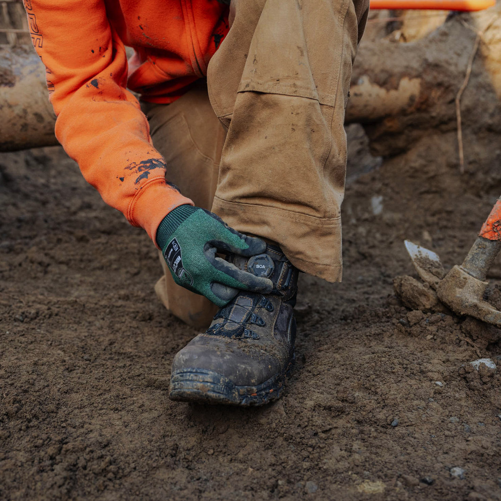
Q1. Could you tell me how long the rock in dirt at (416, 294) is in the real world, in inches? Digits only.
A1. 3.9

Q2. Depth of the green knit glove from the viewer, in inches? Digits only.
A2. 40.9

Q3. What's the biggest dimension of the ribbed cuff of sleeve at (154, 206), in inches? Digits only.
A3. 3.2

